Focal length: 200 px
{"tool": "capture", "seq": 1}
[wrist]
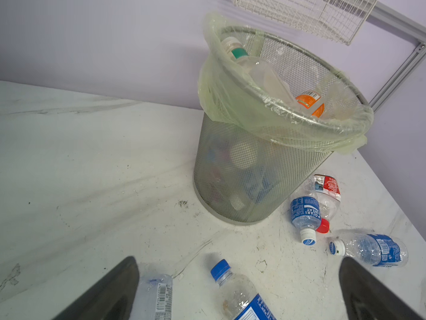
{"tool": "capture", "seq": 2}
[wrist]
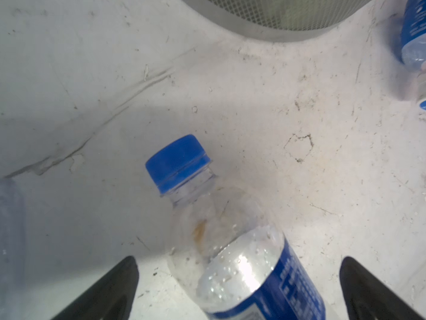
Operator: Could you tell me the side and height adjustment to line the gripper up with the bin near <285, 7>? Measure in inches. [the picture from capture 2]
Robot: 1.0 inches right and 4.2 inches up.
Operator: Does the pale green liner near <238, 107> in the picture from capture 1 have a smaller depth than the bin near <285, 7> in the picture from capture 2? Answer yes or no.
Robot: No.
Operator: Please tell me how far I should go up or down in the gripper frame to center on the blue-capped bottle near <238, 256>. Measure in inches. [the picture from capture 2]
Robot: 0.4 inches up.
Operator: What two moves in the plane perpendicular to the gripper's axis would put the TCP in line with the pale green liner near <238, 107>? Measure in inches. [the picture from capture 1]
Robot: 0.1 inches left and 1.0 inches up.
